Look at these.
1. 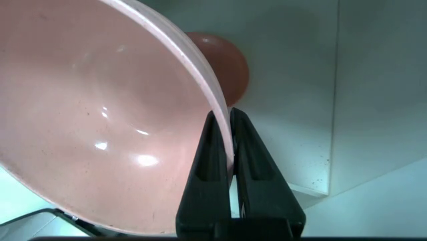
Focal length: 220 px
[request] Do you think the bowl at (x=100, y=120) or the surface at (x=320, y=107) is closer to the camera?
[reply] the bowl at (x=100, y=120)
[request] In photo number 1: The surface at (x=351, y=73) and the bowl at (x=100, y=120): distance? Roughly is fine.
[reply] 28 cm
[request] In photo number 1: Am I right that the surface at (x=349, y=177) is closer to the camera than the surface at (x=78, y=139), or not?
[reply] nope
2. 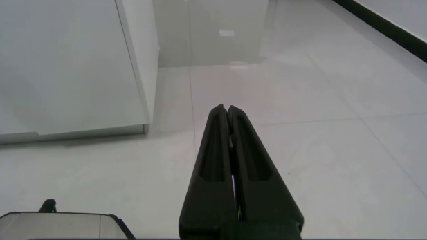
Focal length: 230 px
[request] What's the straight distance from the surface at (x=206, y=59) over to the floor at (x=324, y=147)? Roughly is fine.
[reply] 80 cm
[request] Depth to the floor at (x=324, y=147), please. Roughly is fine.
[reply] 90 cm
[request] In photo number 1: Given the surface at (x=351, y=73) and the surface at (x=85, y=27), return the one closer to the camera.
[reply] the surface at (x=85, y=27)
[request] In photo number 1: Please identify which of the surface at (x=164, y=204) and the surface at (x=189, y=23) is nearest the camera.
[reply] the surface at (x=164, y=204)
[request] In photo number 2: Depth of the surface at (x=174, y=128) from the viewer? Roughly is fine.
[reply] 94 cm
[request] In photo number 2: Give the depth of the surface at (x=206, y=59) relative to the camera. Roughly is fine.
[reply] 134 cm
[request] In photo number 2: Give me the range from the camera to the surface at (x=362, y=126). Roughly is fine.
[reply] 98 cm
